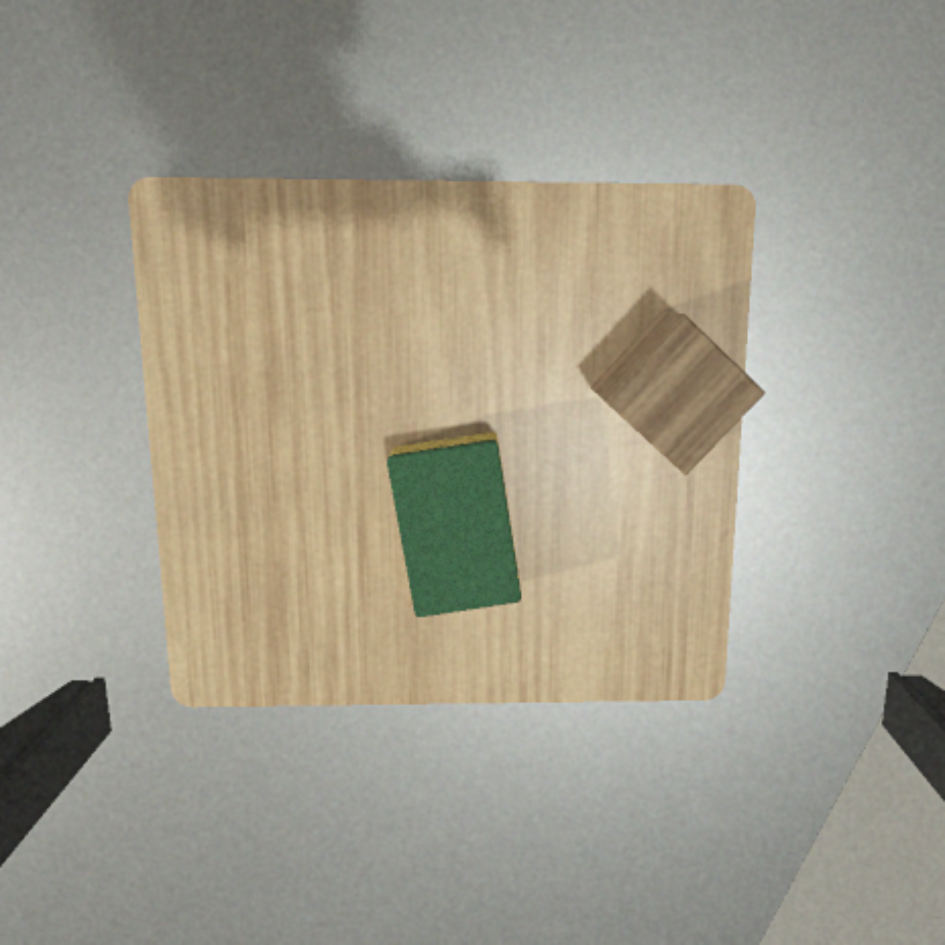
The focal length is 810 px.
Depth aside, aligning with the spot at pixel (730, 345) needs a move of 0.12m to the right and 0.01m up.
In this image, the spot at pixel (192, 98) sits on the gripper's left.
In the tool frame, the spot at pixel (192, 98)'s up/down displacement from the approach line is 0.13m up.
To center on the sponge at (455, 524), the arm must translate left.
